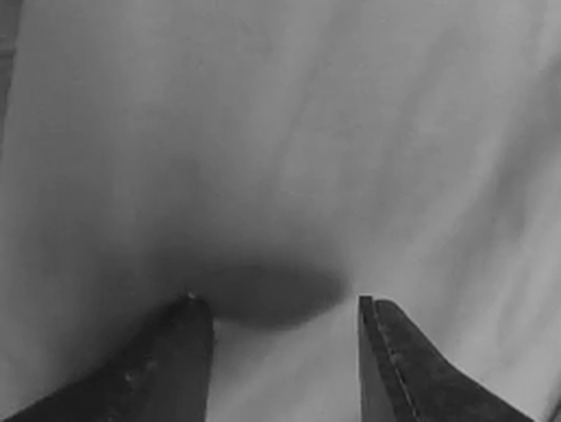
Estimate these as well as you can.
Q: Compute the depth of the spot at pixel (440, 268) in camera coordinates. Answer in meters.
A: 0.160
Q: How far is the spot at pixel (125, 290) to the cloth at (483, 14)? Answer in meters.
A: 0.073
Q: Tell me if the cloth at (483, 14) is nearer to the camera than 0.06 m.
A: Nope.
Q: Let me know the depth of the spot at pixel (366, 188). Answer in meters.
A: 0.144
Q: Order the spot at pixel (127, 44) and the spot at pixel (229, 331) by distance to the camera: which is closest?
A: spot at pixel (127, 44)
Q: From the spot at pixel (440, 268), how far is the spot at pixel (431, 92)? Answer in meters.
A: 0.037
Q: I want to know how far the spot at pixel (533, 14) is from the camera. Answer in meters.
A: 0.140
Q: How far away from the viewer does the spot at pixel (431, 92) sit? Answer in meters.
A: 0.140
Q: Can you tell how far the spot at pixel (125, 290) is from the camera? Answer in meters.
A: 0.136
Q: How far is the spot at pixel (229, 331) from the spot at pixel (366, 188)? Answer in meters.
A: 0.035
